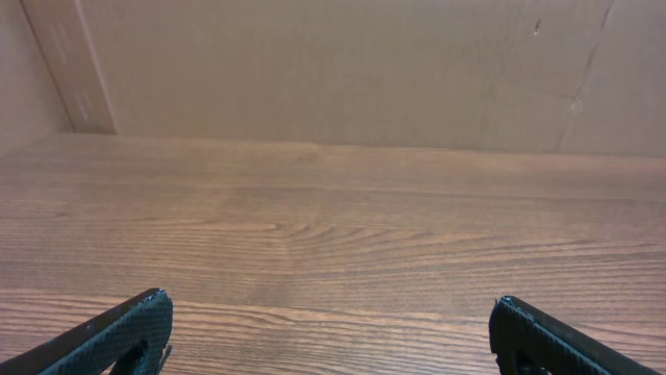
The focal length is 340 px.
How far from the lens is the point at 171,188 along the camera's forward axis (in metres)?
0.471

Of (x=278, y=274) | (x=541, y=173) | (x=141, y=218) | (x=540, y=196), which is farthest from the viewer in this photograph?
(x=541, y=173)

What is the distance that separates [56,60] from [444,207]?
2.226ft

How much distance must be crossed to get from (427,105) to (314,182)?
24.5 centimetres

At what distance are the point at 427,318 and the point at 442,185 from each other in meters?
0.246

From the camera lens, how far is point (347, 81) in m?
0.563

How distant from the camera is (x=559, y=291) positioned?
32.3 cm

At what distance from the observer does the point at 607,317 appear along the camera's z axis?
0.976 ft

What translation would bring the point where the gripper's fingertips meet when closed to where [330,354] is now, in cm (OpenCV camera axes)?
(-0.3, 9.5, 16.5)

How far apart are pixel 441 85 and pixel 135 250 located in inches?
19.61

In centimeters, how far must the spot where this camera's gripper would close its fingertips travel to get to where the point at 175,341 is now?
23.0

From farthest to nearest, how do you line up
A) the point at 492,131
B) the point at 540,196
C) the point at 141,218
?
the point at 492,131 → the point at 540,196 → the point at 141,218

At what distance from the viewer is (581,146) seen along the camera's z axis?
600mm

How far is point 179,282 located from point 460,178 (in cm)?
40.5

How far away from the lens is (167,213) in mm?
418

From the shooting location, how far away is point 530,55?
1.742 ft

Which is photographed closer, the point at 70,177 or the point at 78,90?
the point at 70,177

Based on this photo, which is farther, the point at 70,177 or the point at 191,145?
the point at 191,145

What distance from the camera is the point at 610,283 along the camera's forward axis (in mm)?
332

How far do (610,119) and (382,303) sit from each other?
0.555m

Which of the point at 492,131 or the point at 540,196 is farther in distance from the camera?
the point at 492,131

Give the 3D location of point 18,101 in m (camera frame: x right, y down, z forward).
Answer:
(-0.530, -0.146, 0.560)

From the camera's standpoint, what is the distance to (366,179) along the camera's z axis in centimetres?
50.5

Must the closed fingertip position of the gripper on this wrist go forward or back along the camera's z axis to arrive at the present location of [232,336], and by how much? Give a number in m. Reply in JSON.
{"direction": "forward", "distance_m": 0.177}

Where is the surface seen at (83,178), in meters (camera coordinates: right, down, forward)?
(-0.367, -0.015, 0.488)

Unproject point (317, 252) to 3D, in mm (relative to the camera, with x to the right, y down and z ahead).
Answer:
(-18, 69, 364)

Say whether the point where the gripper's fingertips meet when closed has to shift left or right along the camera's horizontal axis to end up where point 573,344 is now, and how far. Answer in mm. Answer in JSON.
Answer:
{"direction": "right", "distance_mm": 48}
